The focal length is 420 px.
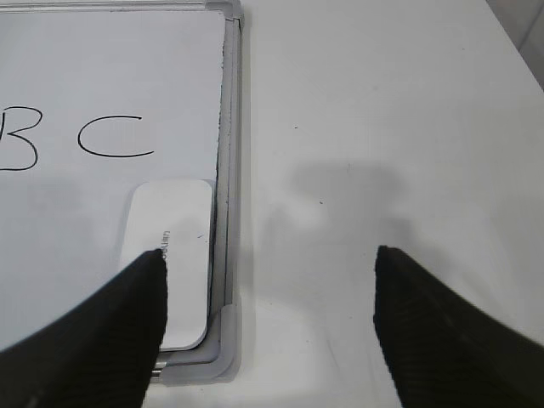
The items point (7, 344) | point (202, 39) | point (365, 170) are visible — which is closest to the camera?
point (7, 344)

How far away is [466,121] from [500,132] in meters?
0.034

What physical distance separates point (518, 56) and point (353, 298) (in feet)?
1.244

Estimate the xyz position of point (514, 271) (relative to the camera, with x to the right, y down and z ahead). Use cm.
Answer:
(19.3, 6.7, 33.7)

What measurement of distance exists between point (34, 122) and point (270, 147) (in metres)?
0.232

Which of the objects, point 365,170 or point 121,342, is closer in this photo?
point 121,342

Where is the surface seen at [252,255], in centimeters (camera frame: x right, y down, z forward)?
(-1.7, 5.5, 34.1)

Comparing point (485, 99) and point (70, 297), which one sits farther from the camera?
point (485, 99)

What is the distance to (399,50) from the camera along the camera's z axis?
0.504 m

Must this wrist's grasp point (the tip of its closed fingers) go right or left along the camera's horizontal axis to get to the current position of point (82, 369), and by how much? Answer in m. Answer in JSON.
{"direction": "left", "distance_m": 0.031}

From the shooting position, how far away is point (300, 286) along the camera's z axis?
32.6cm

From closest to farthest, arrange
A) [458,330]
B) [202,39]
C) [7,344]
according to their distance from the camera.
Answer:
[458,330] < [7,344] < [202,39]

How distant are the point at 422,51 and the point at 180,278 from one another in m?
0.397

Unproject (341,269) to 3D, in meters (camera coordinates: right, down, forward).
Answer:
(0.054, 0.065, 0.336)

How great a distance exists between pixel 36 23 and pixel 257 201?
0.369 meters

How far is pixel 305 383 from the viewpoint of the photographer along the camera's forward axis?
0.939 feet

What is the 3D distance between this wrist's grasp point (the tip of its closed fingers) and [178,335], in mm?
171

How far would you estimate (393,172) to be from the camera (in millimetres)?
394

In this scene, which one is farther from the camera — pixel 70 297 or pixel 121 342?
pixel 70 297

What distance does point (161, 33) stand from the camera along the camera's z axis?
49.9 cm

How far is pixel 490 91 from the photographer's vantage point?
463 mm

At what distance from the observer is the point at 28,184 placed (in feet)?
1.204

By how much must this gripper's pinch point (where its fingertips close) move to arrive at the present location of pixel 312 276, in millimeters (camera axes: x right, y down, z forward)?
(32, 45, 210)

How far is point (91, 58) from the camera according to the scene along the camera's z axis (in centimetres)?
47.0

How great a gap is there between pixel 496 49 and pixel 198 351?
47.9 cm

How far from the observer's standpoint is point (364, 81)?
1.544 feet

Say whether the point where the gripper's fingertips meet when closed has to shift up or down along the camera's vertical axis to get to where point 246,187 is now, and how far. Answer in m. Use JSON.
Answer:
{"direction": "up", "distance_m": 0.026}
